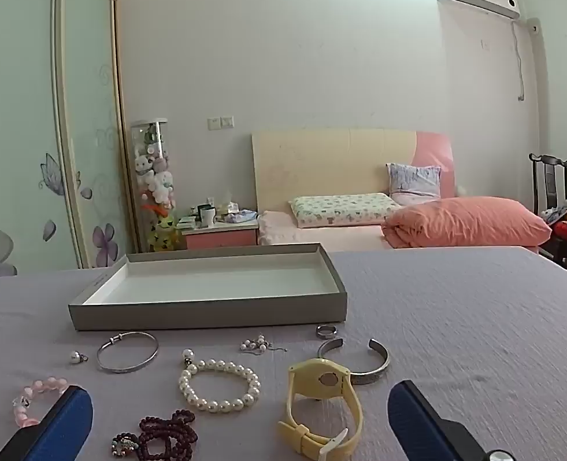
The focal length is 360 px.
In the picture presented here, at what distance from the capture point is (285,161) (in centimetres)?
239.0

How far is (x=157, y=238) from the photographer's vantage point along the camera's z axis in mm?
2261

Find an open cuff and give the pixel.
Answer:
(358,363)

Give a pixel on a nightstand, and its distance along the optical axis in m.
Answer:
(222,236), 2.167 m

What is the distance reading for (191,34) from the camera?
220.9 cm

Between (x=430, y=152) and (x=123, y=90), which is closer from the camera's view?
(x=123, y=90)

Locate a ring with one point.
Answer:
(326, 329)

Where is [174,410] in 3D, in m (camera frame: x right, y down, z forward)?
(-0.084, 0.140, 0.244)

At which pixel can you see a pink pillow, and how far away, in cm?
(467, 224), 131.7 cm

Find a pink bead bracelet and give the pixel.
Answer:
[36, 388]

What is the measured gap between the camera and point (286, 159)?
2392 mm

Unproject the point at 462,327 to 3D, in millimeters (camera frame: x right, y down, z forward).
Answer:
(205, 100, 355)

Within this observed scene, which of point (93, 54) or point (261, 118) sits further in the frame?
point (261, 118)

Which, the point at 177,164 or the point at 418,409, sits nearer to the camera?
the point at 418,409

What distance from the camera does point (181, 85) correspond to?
7.480ft

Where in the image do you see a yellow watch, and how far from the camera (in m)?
(323, 409), 0.245 m

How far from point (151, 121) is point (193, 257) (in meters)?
1.867

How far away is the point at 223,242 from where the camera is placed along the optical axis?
2.179 metres

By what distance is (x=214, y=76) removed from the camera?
7.525ft

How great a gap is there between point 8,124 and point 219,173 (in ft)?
4.983

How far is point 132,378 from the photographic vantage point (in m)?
0.283

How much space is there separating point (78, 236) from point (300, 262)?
143.0 cm

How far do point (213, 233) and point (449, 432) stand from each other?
2138mm
